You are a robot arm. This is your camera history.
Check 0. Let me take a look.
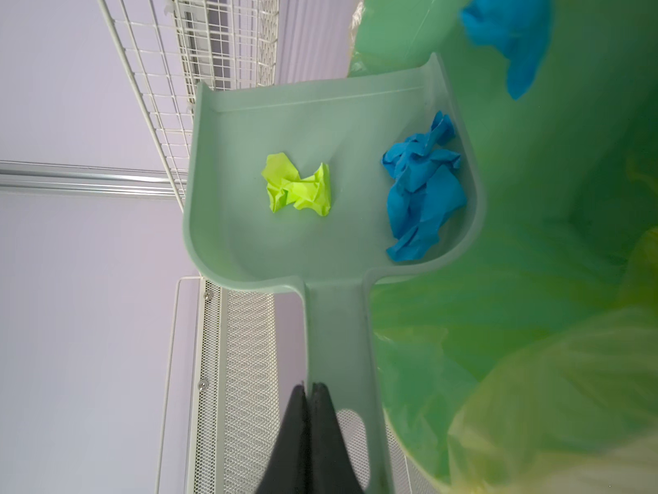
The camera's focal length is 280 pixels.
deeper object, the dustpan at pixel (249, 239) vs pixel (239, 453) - Pixel (239, 453).
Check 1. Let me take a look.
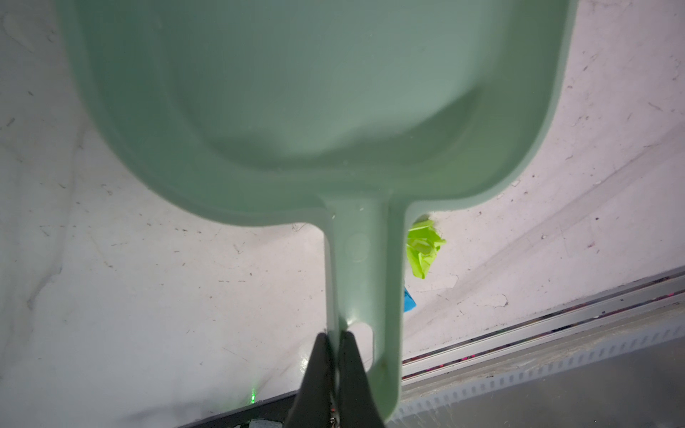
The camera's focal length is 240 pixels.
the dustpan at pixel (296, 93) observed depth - 0.093 metres.
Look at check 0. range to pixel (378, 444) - 0.091 metres.
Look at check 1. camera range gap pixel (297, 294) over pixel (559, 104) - 0.051 metres.
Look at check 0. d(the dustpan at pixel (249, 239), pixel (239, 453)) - 0.308 metres.
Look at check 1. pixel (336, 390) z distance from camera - 0.073 metres.
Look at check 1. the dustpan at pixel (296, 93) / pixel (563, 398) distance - 0.482 metres.
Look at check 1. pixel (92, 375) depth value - 0.201 metres.
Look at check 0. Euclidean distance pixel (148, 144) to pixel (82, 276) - 0.208 metres.
